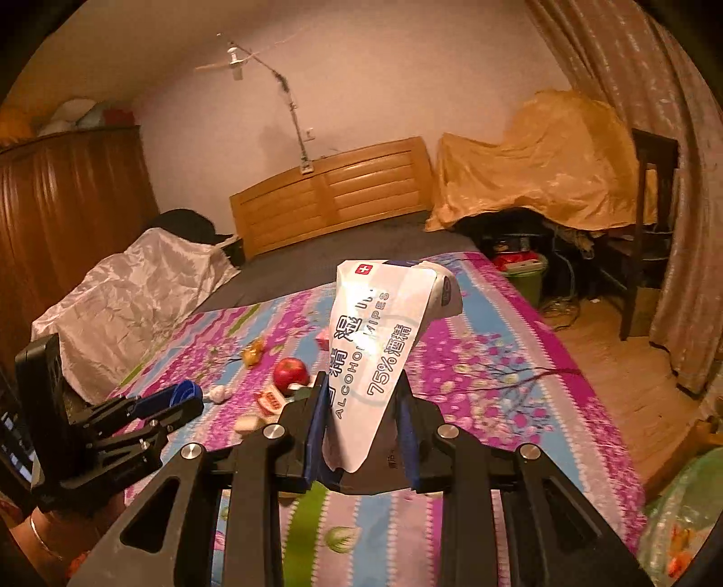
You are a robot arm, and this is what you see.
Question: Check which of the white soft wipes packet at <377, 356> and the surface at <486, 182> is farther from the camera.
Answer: The farther one is the surface at <486, 182>.

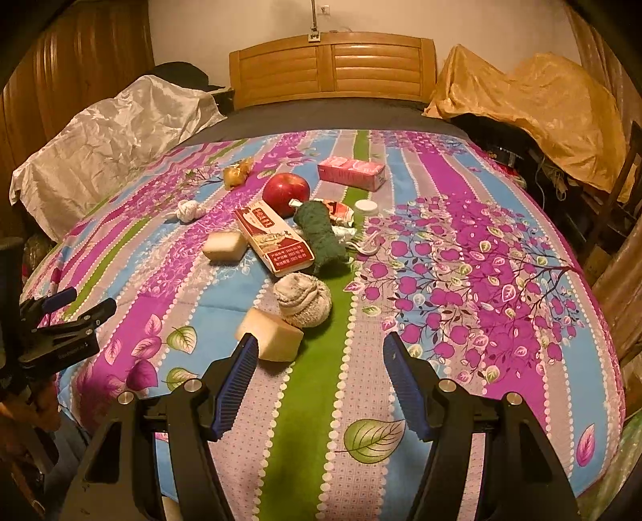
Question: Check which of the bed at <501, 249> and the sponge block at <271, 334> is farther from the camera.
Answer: The farther one is the bed.

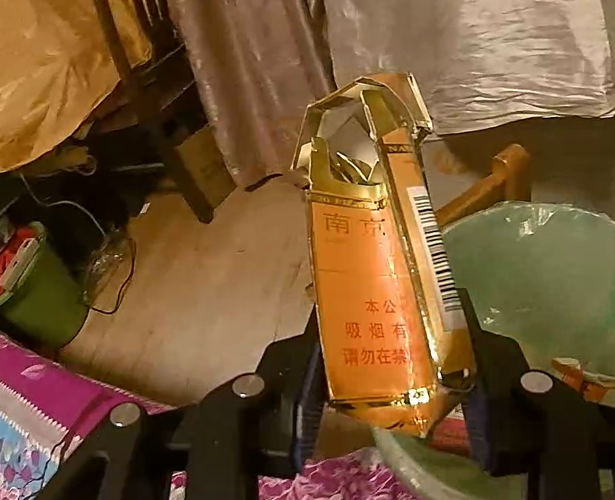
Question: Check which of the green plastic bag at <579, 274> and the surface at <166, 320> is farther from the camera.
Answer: The farther one is the surface at <166, 320>.

